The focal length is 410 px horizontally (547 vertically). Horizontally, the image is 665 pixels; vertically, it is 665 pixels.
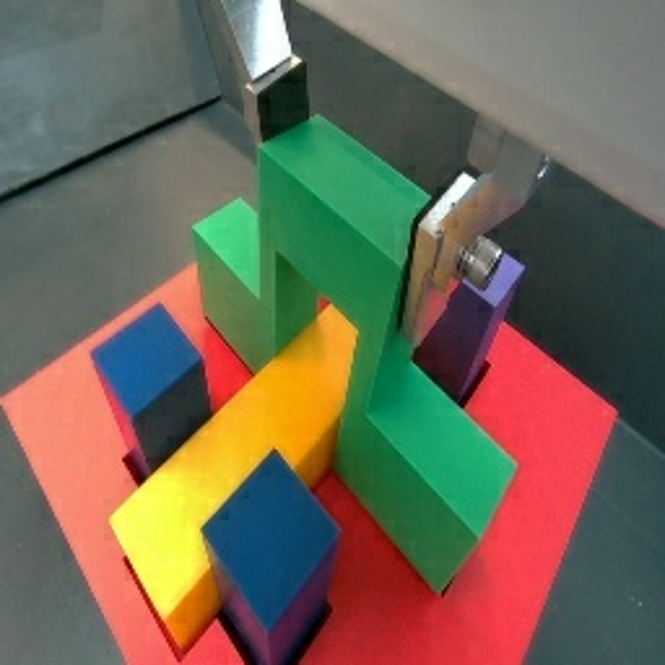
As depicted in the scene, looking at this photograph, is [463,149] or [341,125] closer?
[463,149]

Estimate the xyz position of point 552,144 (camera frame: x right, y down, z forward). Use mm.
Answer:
(35, -22, 62)

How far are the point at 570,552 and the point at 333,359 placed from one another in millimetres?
173

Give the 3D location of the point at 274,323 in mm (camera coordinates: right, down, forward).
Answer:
(-22, -3, 172)

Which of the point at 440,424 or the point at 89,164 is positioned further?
the point at 89,164

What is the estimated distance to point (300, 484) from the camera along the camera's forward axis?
129 millimetres

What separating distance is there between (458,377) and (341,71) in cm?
26.0

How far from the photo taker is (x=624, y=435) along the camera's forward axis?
0.923ft

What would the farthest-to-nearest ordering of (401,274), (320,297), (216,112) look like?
(216,112) → (320,297) → (401,274)

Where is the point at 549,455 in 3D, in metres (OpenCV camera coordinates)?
(0.114, 0.048, 0.205)

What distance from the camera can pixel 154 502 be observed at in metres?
0.150

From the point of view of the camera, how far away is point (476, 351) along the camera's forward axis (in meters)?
0.196

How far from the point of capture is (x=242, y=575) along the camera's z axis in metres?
0.114

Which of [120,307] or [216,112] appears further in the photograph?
[216,112]

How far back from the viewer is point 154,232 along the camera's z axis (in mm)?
350

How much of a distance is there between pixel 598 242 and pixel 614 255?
1.1 centimetres

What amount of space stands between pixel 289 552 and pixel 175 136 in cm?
40.0

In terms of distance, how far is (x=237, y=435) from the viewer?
0.167 metres

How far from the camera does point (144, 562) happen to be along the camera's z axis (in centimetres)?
13.9

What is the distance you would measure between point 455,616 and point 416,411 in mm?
69

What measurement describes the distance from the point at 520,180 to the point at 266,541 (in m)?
0.098

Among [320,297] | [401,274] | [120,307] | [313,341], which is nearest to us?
[401,274]

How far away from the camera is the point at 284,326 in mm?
179
